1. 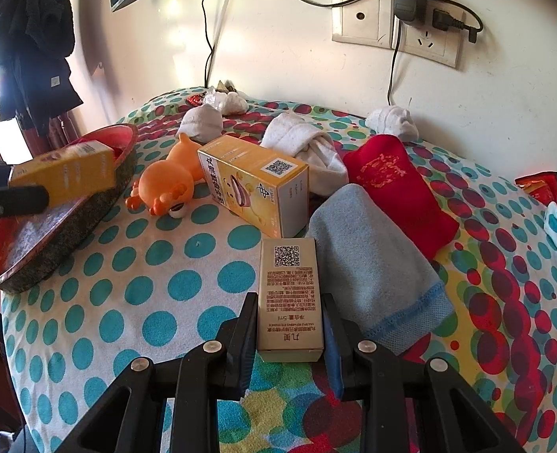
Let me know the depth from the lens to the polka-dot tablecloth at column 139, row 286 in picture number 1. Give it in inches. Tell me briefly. 5.9 in or so.
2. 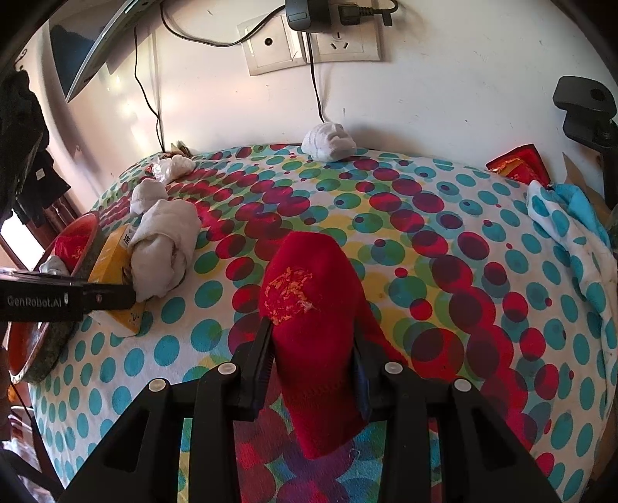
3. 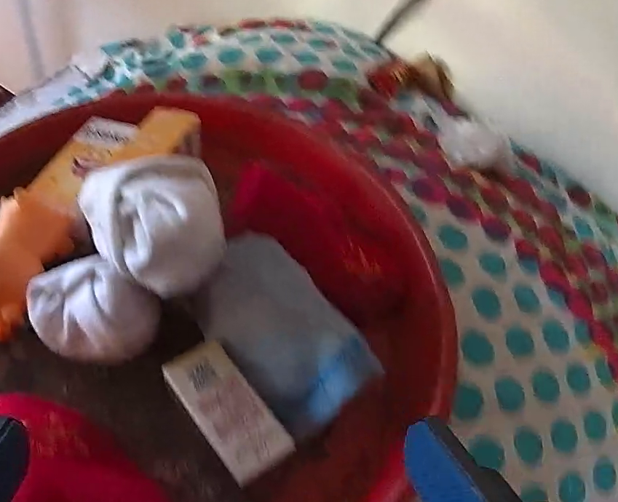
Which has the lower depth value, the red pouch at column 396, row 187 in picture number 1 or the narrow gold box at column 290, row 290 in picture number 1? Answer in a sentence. The narrow gold box is nearer.
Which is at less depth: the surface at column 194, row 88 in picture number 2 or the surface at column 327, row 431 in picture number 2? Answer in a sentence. The surface at column 327, row 431 in picture number 2 sits closer.
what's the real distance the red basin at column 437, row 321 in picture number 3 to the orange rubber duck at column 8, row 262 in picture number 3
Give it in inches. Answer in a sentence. I get 8.7 in.
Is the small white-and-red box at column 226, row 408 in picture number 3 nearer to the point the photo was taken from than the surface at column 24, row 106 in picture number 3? Yes.
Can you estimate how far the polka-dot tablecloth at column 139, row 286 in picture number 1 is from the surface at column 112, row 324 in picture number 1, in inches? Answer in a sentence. It comes to 1.4 in.
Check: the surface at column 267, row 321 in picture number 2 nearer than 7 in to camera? Yes.
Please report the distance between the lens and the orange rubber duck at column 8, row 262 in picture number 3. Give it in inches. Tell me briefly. Maybe 7.4 in.
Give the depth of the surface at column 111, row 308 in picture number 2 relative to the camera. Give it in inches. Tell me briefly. 4.8 in or so.
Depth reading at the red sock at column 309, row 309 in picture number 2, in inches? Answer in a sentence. I'd estimate 3.6 in.
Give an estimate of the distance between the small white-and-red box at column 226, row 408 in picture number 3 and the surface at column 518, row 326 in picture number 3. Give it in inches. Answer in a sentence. It's about 7.9 in.
